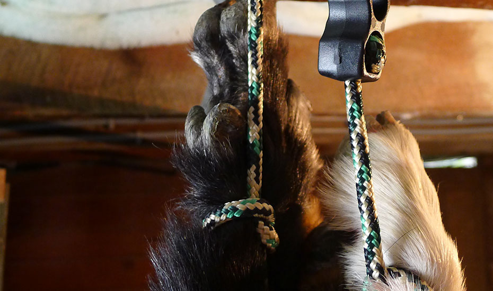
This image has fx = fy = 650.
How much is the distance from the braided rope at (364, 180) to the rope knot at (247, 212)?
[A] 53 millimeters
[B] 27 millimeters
[A]
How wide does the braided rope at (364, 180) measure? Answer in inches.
0.2 inches.
